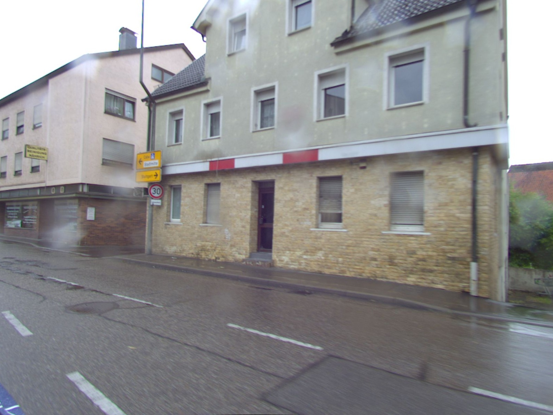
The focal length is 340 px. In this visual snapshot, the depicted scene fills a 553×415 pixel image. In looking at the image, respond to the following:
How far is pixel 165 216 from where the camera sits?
1369 cm

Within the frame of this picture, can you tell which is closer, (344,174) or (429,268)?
(429,268)

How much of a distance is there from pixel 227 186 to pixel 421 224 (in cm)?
629

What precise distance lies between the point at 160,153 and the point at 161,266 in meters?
4.33

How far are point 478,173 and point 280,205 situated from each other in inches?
205

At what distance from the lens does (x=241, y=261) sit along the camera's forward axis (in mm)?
11378

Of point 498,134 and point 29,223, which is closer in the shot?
point 498,134

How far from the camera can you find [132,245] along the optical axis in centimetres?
1971

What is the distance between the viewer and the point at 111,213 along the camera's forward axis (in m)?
18.6

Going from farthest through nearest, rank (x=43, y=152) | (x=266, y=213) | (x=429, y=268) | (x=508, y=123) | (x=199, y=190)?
(x=43, y=152)
(x=199, y=190)
(x=266, y=213)
(x=429, y=268)
(x=508, y=123)

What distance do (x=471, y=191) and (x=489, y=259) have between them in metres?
1.47

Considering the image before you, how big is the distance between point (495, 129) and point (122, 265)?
11.1m

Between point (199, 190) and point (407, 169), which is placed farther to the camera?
point (199, 190)

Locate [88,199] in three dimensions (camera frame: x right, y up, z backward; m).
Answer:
(-9.74, 0.43, -17.38)

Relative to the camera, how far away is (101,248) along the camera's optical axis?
17.6 metres

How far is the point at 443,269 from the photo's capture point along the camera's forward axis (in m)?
8.15

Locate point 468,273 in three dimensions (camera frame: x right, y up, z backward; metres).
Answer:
(4.22, -1.40, -7.87)

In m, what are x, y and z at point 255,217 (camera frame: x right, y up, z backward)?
(-0.71, -0.31, -11.53)

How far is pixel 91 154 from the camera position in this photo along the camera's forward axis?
17507 millimetres

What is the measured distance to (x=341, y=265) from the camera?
9.49 metres

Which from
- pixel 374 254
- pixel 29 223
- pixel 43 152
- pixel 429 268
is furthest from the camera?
pixel 29 223

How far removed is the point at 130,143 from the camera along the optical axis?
766 inches

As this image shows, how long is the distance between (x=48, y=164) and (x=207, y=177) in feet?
41.3
